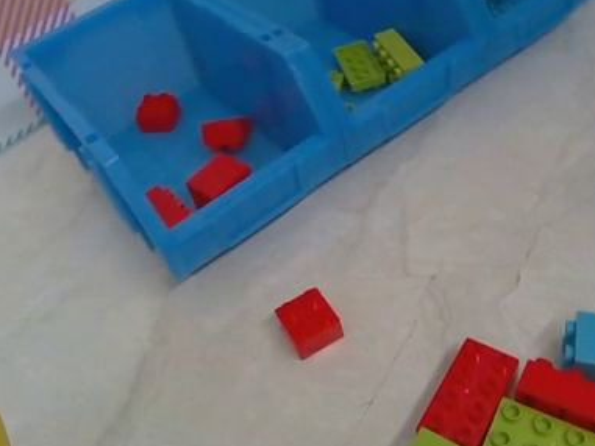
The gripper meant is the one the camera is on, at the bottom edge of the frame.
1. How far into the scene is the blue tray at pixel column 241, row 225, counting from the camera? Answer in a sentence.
The z-distance from the camera to the blue tray at pixel column 241, row 225 is 0.428 m.
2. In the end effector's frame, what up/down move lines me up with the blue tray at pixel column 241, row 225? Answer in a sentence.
The gripper's vertical error to the blue tray at pixel column 241, row 225, expressed in its own frame, is 0.125 m down.
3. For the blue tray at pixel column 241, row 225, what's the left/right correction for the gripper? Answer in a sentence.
With respect to the gripper tips, the lateral displacement of the blue tray at pixel column 241, row 225 is 0.048 m to the left.
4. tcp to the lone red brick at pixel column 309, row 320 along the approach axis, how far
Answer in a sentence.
The along-axis distance from the fingertips to the lone red brick at pixel column 309, row 320 works out to 0.242 m.
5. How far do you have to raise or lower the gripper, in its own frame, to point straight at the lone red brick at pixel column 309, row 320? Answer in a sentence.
The gripper's vertical error to the lone red brick at pixel column 309, row 320, expressed in its own frame, is 0.155 m down.
